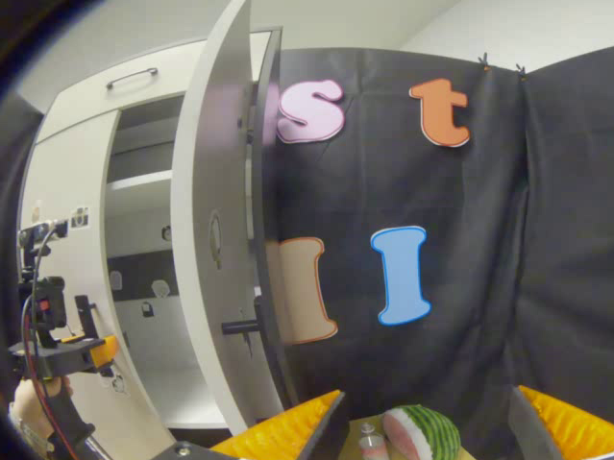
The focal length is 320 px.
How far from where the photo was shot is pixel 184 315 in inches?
6.76

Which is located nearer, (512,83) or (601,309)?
(601,309)

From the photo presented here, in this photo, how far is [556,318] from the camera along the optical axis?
48.7cm

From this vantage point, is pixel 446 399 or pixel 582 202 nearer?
pixel 582 202

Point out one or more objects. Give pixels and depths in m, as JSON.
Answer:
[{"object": "watermelon slice", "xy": [428, 437], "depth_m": 0.464}]

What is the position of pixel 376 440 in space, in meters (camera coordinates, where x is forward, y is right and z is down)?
(0.483, 0.097, 0.478)

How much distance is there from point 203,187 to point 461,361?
80.9 cm

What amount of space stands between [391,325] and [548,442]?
69.0 centimetres

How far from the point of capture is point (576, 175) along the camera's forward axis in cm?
47.4

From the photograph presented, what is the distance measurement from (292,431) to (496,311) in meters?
0.750

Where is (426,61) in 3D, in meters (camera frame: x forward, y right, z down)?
(0.731, 0.279, -0.565)

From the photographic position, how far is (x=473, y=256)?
2.141ft

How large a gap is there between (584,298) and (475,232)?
314 mm

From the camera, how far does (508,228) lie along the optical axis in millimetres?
638

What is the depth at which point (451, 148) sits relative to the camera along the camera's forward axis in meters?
0.685

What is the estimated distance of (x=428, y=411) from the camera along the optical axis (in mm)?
548

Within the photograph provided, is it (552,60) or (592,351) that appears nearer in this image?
(592,351)

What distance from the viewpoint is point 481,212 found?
64.8 cm
